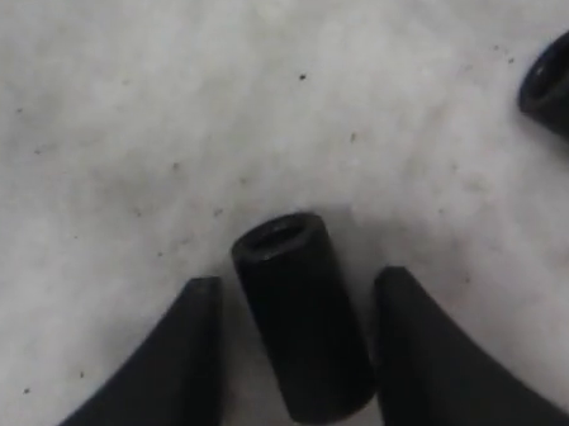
- Sanity check: how long is the sleeve really?
- 37 millimeters
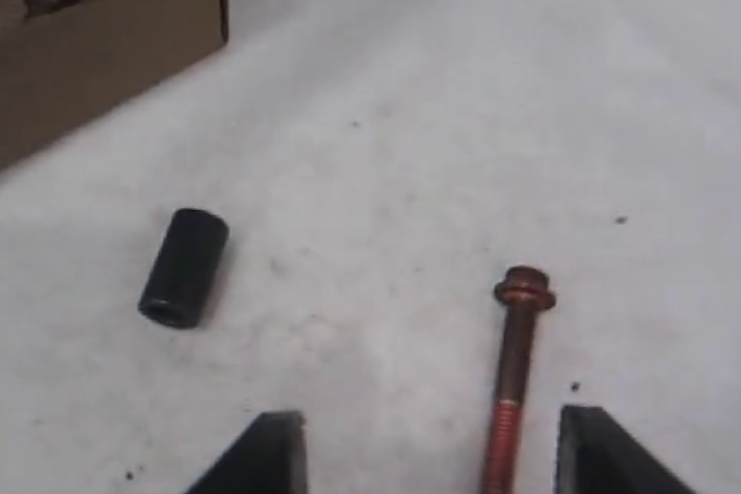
- Sanity check: how long is the loose sleeve really?
- 37 millimeters
